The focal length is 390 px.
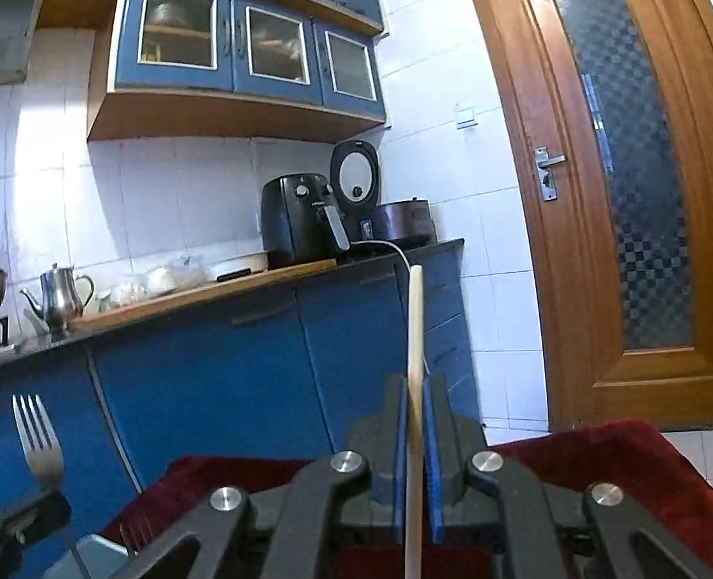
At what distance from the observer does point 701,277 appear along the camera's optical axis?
860mm

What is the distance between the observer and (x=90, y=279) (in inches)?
34.09

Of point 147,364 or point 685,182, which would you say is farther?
point 685,182

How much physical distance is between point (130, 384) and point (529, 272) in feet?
4.040

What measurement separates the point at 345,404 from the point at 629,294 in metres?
0.949

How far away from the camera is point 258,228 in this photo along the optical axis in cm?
139.0

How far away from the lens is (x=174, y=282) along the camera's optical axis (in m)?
0.934

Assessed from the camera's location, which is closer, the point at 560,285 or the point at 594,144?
the point at 594,144

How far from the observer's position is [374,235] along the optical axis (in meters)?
1.341

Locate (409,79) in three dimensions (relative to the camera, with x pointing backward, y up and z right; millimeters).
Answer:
(-1408, 852, 192)

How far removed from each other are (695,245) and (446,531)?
1305mm

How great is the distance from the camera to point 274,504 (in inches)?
2.85

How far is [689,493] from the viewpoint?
0.184 m

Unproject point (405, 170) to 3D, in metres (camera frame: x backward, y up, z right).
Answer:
(-1.513, 0.478, 0.188)

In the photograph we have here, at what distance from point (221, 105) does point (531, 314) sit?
1242 mm

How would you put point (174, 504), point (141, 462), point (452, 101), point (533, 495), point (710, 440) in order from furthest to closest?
point (452, 101), point (710, 440), point (141, 462), point (174, 504), point (533, 495)

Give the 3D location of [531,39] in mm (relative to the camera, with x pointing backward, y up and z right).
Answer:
(-1043, 873, 572)

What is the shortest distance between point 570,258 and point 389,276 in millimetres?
609

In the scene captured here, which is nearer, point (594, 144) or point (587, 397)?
point (594, 144)

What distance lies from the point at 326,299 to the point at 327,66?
890 millimetres

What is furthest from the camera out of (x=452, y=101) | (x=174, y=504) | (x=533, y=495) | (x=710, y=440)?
(x=452, y=101)

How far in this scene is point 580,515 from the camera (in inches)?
2.29

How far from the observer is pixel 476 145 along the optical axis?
130.0 cm
